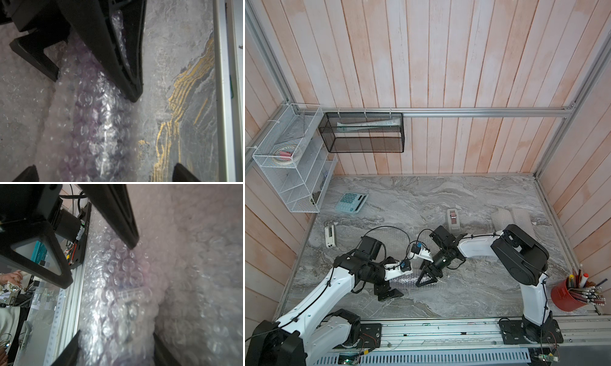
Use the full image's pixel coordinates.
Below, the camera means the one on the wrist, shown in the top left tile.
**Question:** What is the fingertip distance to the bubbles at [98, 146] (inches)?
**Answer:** 0.6 inches.

